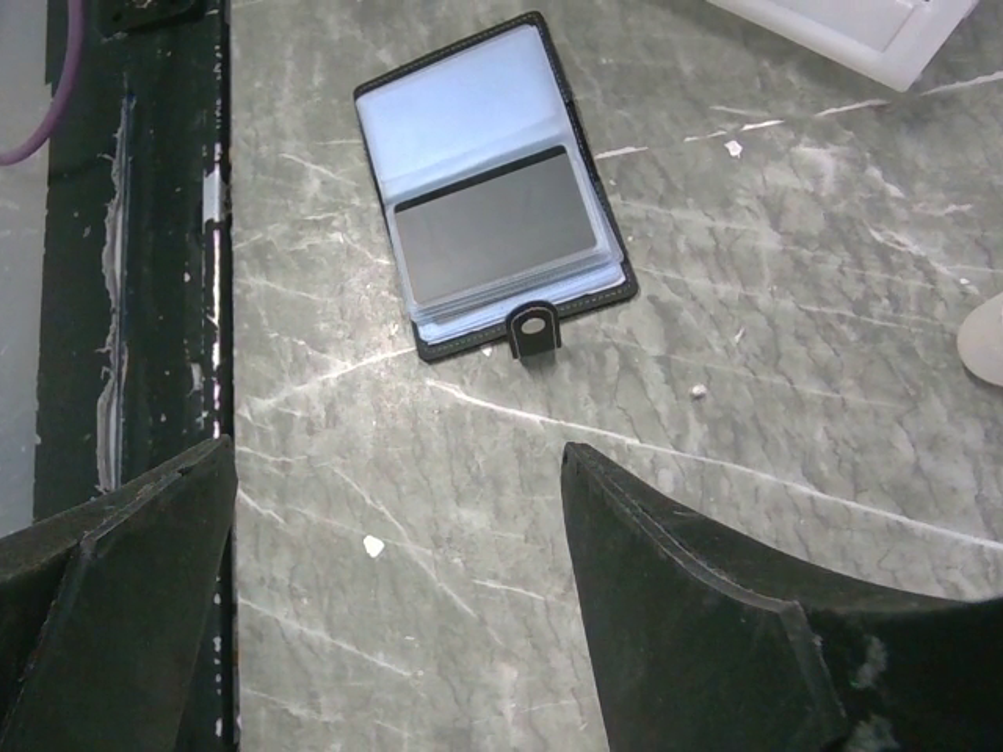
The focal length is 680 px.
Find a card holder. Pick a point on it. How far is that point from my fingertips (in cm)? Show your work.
Where the fingertips would meet: at (393, 458), depth ≈ 14.9 cm
Card holder: at (506, 243), depth ≈ 31.0 cm
Ahead = object depth − fingertip depth = 31.0 − 14.9 = 16.1 cm
Right of the fingertips ≈ 4.5 cm
Down from the fingertips ≈ -7.7 cm
Distance = √(ahead² + right² + down²) = √(16.1² + 4.5² + (-7.7)²) = 18.4 cm
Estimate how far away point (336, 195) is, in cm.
35.8
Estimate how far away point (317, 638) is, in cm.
31.7
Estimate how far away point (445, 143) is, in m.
0.333
